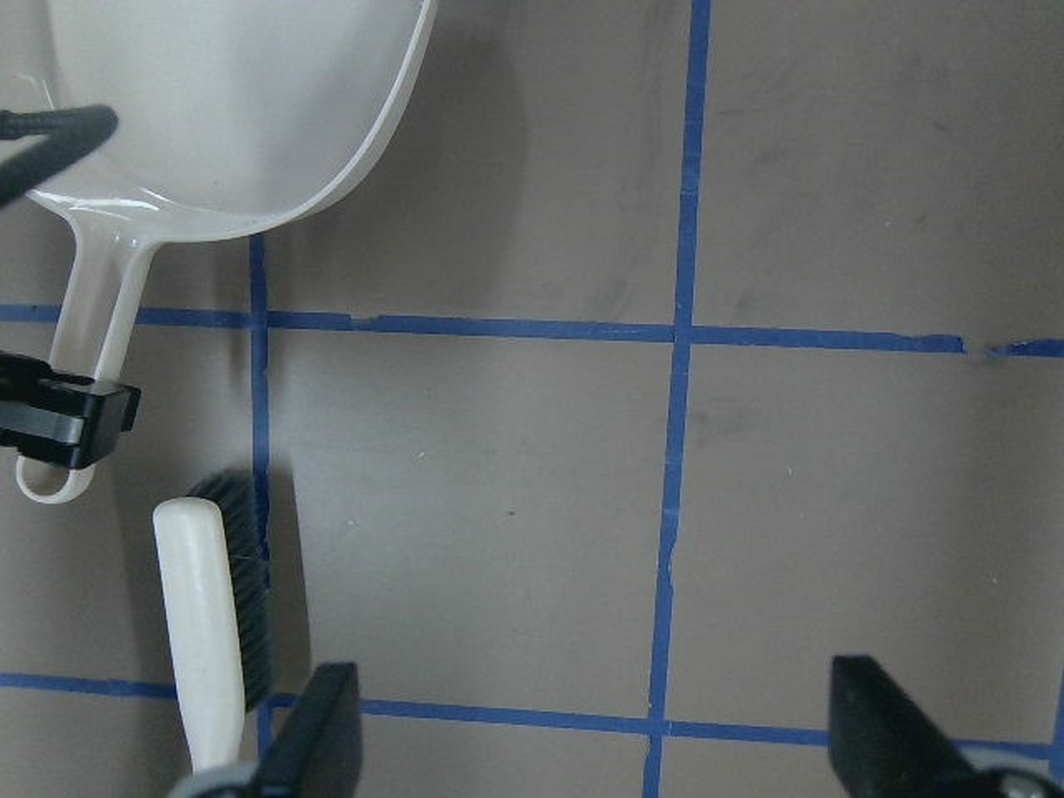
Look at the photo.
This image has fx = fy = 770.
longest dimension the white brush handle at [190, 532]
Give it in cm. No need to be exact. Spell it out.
fifteen centimetres
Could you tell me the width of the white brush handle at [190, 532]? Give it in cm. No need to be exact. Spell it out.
three centimetres
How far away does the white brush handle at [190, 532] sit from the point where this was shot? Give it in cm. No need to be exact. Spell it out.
forty-one centimetres
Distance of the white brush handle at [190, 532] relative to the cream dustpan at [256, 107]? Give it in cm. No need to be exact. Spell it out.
twenty-four centimetres
